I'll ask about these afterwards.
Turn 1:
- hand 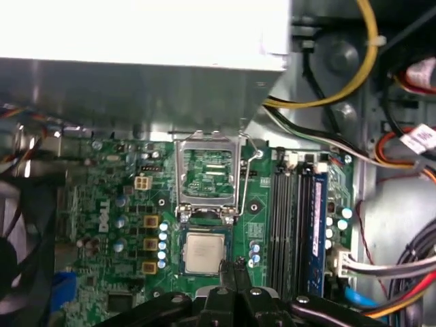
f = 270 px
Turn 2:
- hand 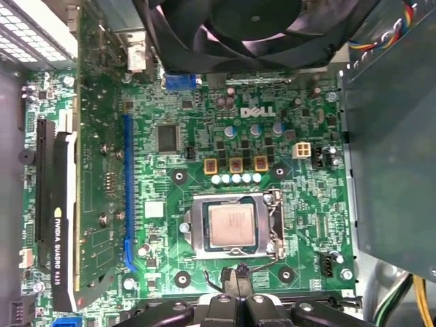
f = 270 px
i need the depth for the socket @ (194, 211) 0.199 m
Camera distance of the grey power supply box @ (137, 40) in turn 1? 0.080 m
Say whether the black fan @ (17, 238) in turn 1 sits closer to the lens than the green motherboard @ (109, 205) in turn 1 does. Yes
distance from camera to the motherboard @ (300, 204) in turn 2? 0.200 m
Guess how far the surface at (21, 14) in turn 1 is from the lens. 0.079 m
